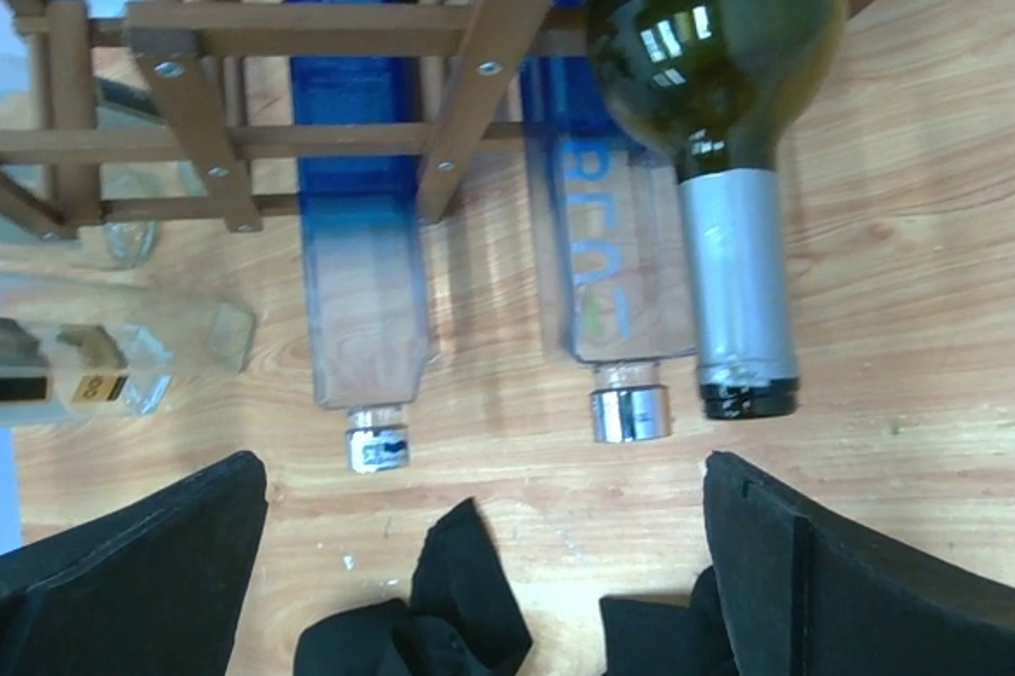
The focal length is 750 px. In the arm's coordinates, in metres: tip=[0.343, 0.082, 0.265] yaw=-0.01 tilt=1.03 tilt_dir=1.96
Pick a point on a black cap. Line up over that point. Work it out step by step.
Black cap: pixel (731, 401)
Going straight down, the gripper lands at: (781, 431)
Gap right in the image: about 0.026 m, ignoring height (the point only appears left of the landing spot because of the viewpoint)
Gap up in the image: about 0.013 m
Image right, in the arm's axes = (cos(yaw), sin(yaw)) = (cos(-0.01), sin(-0.01)) = (1.000, -0.010)
Image up, in the arm's axes = (-sin(yaw), cos(yaw)) = (0.010, 1.000)
Move = gap right * image right + gap up * image up = 0.026 * (1.000, -0.010) + 0.013 * (0.010, 1.000) = (0.026, 0.013) m
New position = tip + move = (0.343, 0.082) + (0.026, 0.013) = (0.369, 0.095) m
Length of the move = sqrt(0.026^2 + 0.013^2) = 0.029 m
Lined up to begin with (within 0.02 m)? 0.029 >= 0.02, so no
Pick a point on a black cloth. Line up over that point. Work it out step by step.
Black cloth: pixel (404, 666)
Going straight down, the gripper lands at: (781, 431)
Gap right in the image: about -0.207 m
Gap up in the image: about -0.141 m
Image right, in the arm's axes = (cos(yaw), sin(yaw)) = (cos(-0.01), sin(-0.01)) = (1.000, -0.010)
Image up, in the arm's axes = (-sin(yaw), cos(yaw)) = (0.010, 1.000)
Move = gap right * image right + gap up * image up = -0.207 * (1.000, -0.010) + (-0.141) * (0.010, 1.000) = (-0.208, -0.139) m
New position = tip + move = (0.343, 0.082) + (-0.208, -0.139) = (0.135, -0.057) m
Length of the move = sqrt((-0.208)^2 + (-0.139)^2) = 0.250 m
Lined up to begin with (within 0.02 m)? 0.250 >= 0.02, so no
